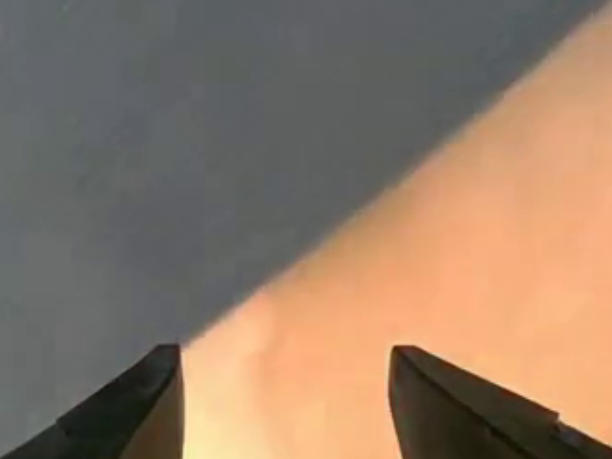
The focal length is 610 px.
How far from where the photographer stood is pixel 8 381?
17.1cm

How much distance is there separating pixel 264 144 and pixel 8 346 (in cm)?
9.6

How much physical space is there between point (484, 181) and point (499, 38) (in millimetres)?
38

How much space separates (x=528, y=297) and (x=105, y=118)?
0.434 ft

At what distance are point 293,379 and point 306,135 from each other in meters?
0.072

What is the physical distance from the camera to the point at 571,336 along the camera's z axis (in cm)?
18.8

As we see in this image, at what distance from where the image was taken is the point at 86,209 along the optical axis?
0.167 metres

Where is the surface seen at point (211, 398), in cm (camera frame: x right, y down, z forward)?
(-2.9, 5.1, 17.9)

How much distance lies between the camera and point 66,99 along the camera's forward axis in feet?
0.531

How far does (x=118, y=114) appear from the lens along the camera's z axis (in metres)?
0.164

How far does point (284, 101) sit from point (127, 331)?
0.262 ft

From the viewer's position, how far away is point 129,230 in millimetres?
169

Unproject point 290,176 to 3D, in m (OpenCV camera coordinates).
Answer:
(-0.005, -0.015, 0.171)

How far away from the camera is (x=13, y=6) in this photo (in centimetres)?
15.7

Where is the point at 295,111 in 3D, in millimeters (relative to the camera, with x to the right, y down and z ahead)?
(-3, -32, 169)

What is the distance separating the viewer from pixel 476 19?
17.1 cm

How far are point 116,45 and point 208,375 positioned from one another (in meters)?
0.097

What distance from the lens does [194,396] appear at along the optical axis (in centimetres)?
17.9
